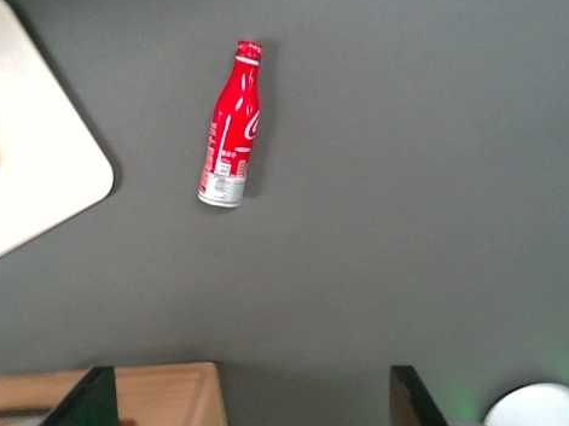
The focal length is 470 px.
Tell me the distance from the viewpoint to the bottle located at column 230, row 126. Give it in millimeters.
498 mm
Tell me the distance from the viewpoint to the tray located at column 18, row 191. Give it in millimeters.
575 mm
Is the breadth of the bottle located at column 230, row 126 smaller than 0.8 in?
No
